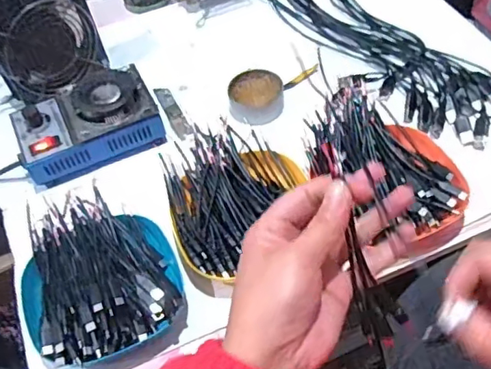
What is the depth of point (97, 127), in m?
0.569
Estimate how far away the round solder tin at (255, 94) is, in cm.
63.0
